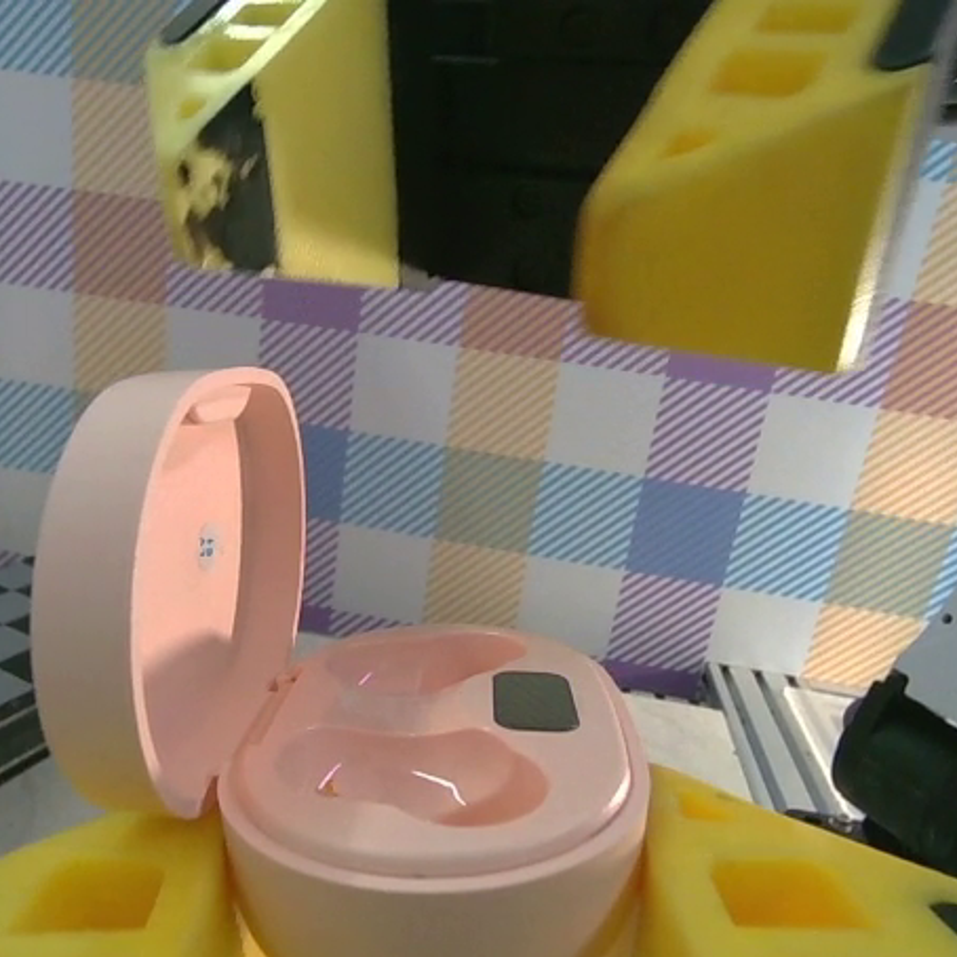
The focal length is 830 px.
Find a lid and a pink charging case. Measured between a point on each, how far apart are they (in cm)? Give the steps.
Lid: at (169, 559), depth ≈ 8.2 cm
Pink charging case: at (431, 791), depth ≈ 7.3 cm
Offset in the image plane ≈ 3.3 cm
Depth offset = 8.2 − 7.3 = 0.9 cm
Distance = √(offset in the image plane² + depth offset²) = √(3.3² + 0.9²) = 3.4 cm
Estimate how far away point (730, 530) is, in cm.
72.3
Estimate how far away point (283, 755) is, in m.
0.076
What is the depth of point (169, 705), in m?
0.076
